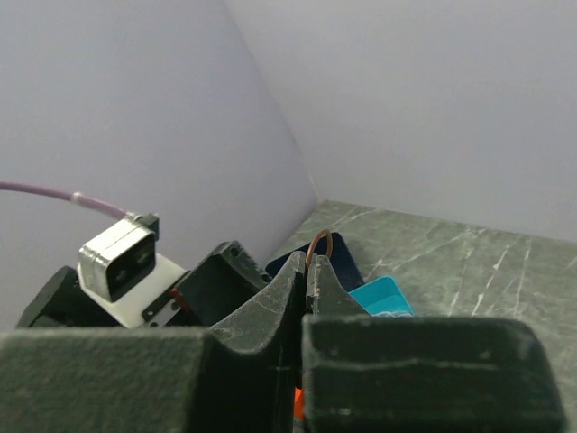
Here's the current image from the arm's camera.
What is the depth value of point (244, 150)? 36.1 inches
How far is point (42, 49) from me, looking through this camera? 25.3 inches
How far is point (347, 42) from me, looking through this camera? 27.4 inches
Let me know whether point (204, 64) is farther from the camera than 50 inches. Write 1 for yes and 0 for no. 0
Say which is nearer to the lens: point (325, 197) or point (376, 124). point (376, 124)
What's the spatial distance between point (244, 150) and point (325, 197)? 10.9 inches
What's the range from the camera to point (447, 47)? 22.7 inches
